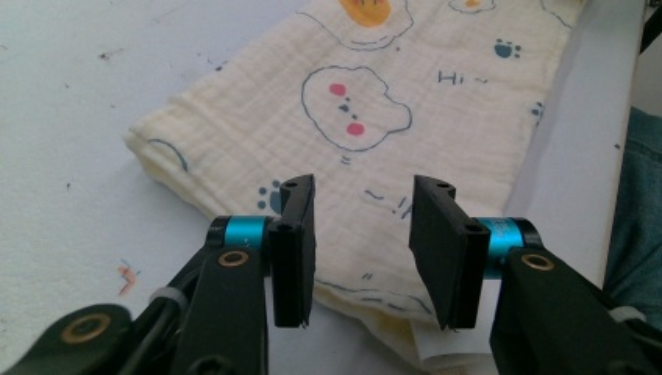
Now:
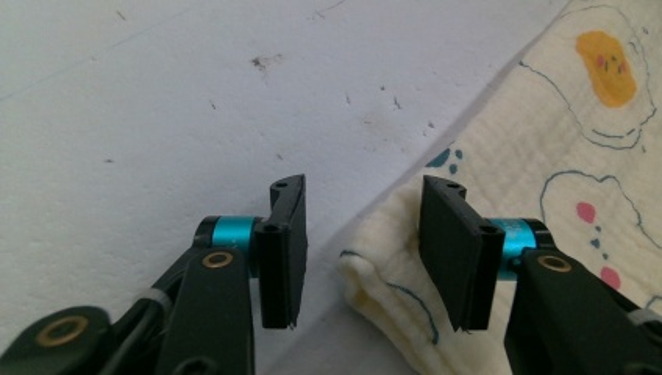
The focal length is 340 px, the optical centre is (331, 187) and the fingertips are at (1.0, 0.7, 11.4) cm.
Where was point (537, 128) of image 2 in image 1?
[293, 40]
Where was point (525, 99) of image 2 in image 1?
[283, 26]
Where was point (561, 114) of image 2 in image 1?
[315, 31]
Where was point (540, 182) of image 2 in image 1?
[303, 74]
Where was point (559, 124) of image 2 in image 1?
[315, 36]
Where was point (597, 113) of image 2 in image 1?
[355, 31]
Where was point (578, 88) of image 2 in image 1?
[333, 16]
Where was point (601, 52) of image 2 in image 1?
out of view
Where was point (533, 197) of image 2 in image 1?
[295, 83]
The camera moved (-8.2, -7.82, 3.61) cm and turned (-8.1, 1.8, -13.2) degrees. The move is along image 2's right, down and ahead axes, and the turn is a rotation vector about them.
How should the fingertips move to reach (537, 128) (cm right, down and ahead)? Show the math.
Same point in image 1: (293, 40)
Lens distortion: small
With the camera's turn undone = (293, 40) rotated by (8.1, -1.8, 13.2) degrees = (322, -28)
Disparity in x = 322 − 537 = -215 px
Pixels from centre = 322 − 331 = -9 px
Depth = (focal length × move right − pixels from centre × move ahead) ÷ disparity = (340 × (-8.2) − (-9) × 3.61) ÷ (-215) = (-2788 − (-32.49)) ÷ (-215) = -2755.51 ÷ (-215) = 12.8 cm
Right of the camera = (x − centre x) × depth ÷ focal length = (537 − 331) × 12.8 ÷ 340 = 7.8 cm
Down from the camera = (y − centre y) × depth ÷ focal length = (128 − 187) × 12.8 ÷ 340 = -2.2 cm
From the fingertips = (right, down, depth) − fingertips = (7.8, -2.2, 12.8) − (1.0, 0.7, 11.4) = (6.8, -2.9, 1.4) cm
Between the fingers? no
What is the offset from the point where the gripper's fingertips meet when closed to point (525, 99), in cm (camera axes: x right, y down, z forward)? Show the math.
Same point in image 1: (283, 26)
Lens distortion: small
With the camera's turn undone = (283, 26) rotated by (8.1, -1.8, 13.2) degrees = (315, -47)
Disparity in x = 315 − 525 = -210 px
Pixels from centre = 315 − 331 = -16 px
Depth = (focal length × move right − pixels from centre × move ahead) ÷ disparity = (340 × (-8.2) − (-16) × 3.61) ÷ (-210) = (-2788 − (-57.76)) ÷ (-210) = -2730.24 ÷ (-210) = 13.0 cm
Right of the camera = (x − centre x) × depth ÷ focal length = (525 − 331) × 13.0 ÷ 340 = 7.4 cm
Down from the camera = (y − centre y) × depth ÷ focal length = (99 − 187) × 13.0 ÷ 340 = -3.4 cm
From the fingertips = (right, down, depth) − fingertips = (7.4, -3.4, 13.0) − (1.0, 0.7, 11.4) = (6.4, -4.1, 1.6) cm
Between the fingers? no
